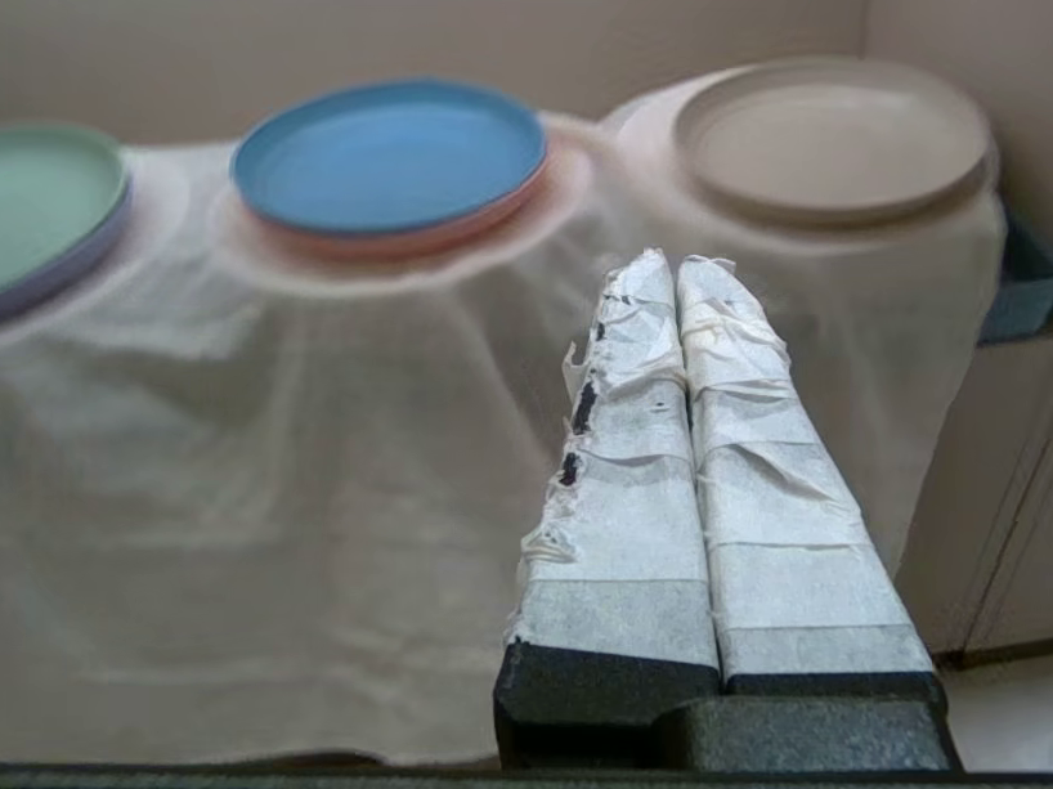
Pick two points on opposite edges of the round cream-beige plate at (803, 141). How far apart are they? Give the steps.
Actual size ≈ 19.6 cm
Edges: (677, 141), (990, 141)
Size in pixels = 990 − 677 = 313 px
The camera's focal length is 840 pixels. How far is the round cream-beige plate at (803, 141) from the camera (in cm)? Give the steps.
Depth = focal length × actual size / size in pixels = 840 × 19.6 / 313 = 52.6 cm
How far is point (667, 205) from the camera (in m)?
0.50
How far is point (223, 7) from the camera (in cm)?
64.8
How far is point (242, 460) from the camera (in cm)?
43.5
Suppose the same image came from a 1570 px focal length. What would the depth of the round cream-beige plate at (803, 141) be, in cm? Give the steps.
Depth = focal length × actual size / size in pixels = 1570 × 19.6 / 313 = 98.3 cm
